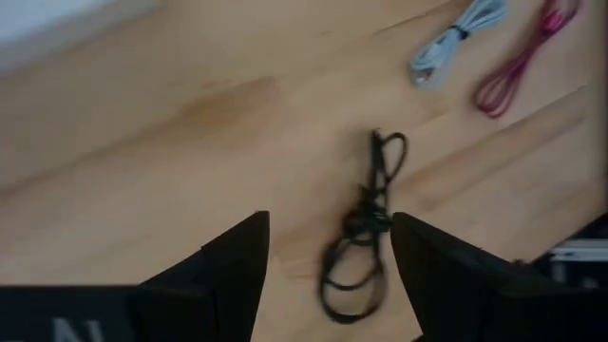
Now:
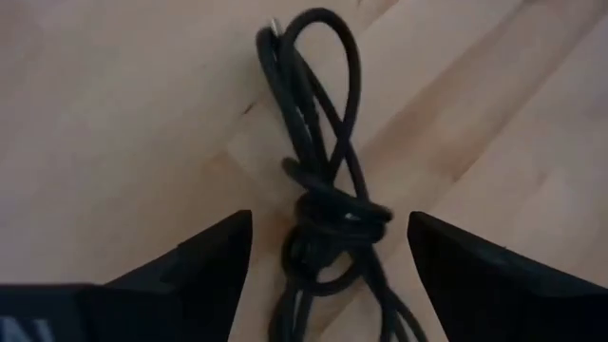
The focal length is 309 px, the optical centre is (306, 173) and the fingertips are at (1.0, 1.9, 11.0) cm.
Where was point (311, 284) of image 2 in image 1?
[352, 238]
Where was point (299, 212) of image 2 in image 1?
[359, 206]
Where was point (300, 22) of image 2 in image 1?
[391, 137]
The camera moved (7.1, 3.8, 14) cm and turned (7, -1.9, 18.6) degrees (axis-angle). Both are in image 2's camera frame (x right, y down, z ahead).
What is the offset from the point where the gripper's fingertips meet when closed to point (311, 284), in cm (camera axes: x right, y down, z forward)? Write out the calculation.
In image 1: (352, 238)
Lens distortion: small
With the camera's turn undone = (352, 238) rotated by (-7, 1.9, -18.6) degrees = (389, 258)
Parallax in x = 389 - 311 = 78 px
Pixels from centre = 389 - 306 = 83 px
Depth = (focal length × move right - pixels from centre × move ahead) / parallax = (309 × 7.1 - 83 × 14) / 78 = (2193.9 - 1162) / 78 = 1031.9 / 78 = 13.2 cm
Right of the camera = (x - centre x) × depth / focal length = (311 - 306) × 13.2 / 309 = 0.2 cm
Down from the camera = (y - centre y) × depth / focal length = (284 - 173) × 13.2 / 309 = 4.7 cm
Offset = (right, down, depth) - fingertips = (0.2, 4.7, 13.2) - (1.0, 1.9, 11.0) = (-0.8, 2.8, 2.2) cm
Between the fingers? no
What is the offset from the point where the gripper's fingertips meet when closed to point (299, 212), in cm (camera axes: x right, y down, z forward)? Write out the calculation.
In image 1: (359, 206)
Lens distortion: small
With the camera's turn undone = (359, 206) rotated by (-7, 1.9, -18.6) degrees = (385, 224)
Parallax in x = 385 - 299 = 86 px
Pixels from centre = 385 - 306 = 79 px
Depth = (focal length × move right - pixels from centre × move ahead) / parallax = (309 × 7.1 - 79 × 14) / 86 = (2193.9 - 1106) / 86 = 1087.9 / 86 = 12.7 cm
Right of the camera = (x - centre x) × depth / focal length = (299 - 306) × 12.7 / 309 = -0.3 cm
Down from the camera = (y - centre y) × depth / focal length = (212 - 173) × 12.7 / 309 = 1.6 cm
Offset = (right, down, depth) - fingertips = (-0.3, 1.6, 12.7) - (1.0, 1.9, 11.0) = (-1.3, -0.3, 1.7) cm
Between the fingers? no
